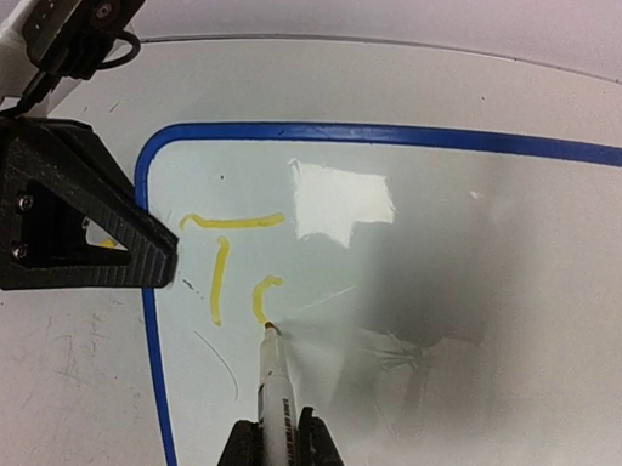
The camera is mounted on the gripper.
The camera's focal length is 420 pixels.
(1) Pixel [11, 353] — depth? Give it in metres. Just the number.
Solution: 0.313
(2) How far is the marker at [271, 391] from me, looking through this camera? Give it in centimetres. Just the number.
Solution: 10.6
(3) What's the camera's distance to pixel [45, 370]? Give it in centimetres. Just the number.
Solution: 30.0
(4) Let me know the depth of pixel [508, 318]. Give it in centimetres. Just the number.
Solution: 12.2
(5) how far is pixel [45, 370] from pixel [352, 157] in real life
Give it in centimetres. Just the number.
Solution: 33.3
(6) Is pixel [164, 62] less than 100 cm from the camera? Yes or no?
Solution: yes
